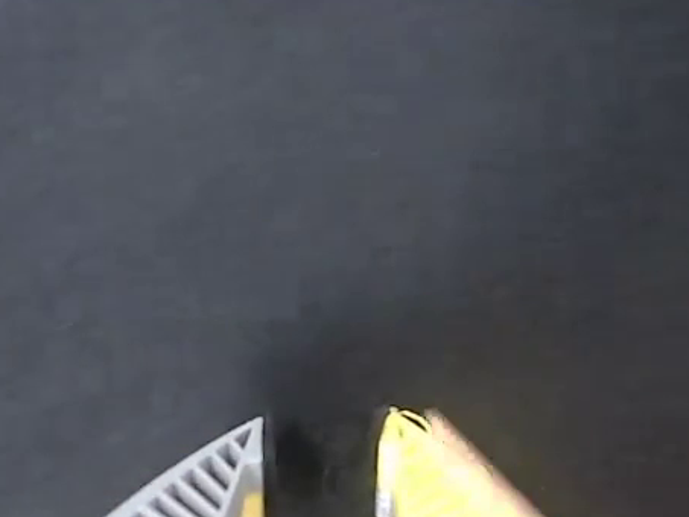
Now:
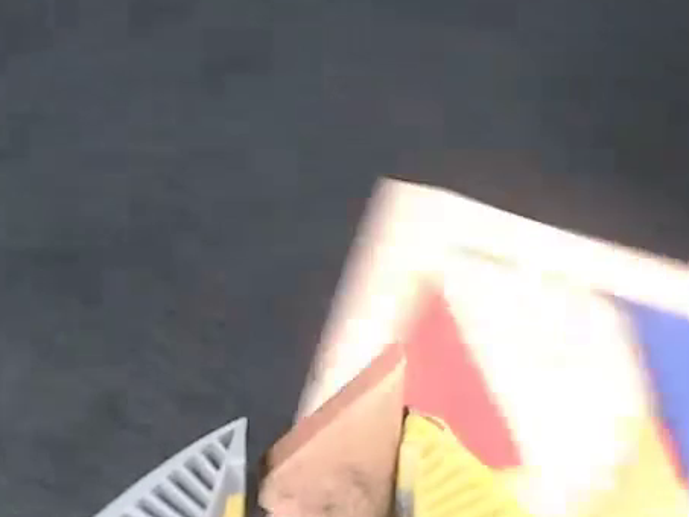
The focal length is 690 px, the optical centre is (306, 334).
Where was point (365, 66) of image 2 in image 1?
[669, 412]
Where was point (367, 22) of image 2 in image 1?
[657, 361]
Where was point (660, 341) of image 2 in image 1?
out of view
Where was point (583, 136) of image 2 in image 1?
out of view
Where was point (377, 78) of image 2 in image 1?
out of view
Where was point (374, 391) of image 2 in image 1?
moved
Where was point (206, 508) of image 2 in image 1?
on the gripper
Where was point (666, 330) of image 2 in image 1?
out of view
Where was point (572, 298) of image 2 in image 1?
out of view
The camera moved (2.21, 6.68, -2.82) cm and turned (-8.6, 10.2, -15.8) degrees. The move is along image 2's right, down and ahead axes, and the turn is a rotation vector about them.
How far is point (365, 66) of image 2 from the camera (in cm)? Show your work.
Match in image 1: (669, 412)
Lens distortion: small
With the camera's turn undone = (669, 412) rotated by (8.6, -10.2, 15.8) degrees = (504, 379)
Parallax in y = 379 - 66 = 313 px
Pixels from centre = 379 - 334 = 45 px
Depth = (focal length * move down - pixels from centre * move ahead) / parallax = (690 * 6.68 - 45 * (-2.82)) / 313 = (4609.2 - (-126.9)) / 313 = 4736.1 / 313 = 15.1 cm
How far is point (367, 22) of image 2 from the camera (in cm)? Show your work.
Match in image 1: (657, 361)
Lens distortion: small
With the camera's turn undone = (657, 361) rotated by (8.6, -10.2, 15.8) degrees = (509, 332)
Parallax in y = 332 - 22 = 310 px
Pixels from centre = 332 - 334 = -2 px
Depth = (focal length * move down - pixels from centre * move ahead) / parallax = (690 * 6.68 - (-2) * (-2.82)) / 310 = (4609.2 - 5.64) / 310 = 4603.56 / 310 = 14.9 cm
